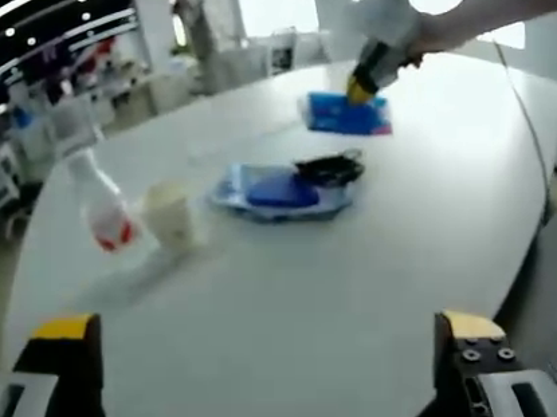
**Question:** Give me the range from the camera to the red label at [114, 236].
**Answer:** 11.0 in.

**Question:** please estimate depth for the point at [211, 157]
**Answer:** 23.7 in.

**Question:** Estimate how far from the lens the white paper cup at [169, 216] is.
**Answer:** 12.6 in.

**Question:** Hey, which is nearer the camera, the point at [279, 63] or the round white table at [360, 286]?
**Answer:** The round white table at [360, 286].

**Question:** distance from camera to the point at [47, 61]?
**Answer:** 75.7 in.

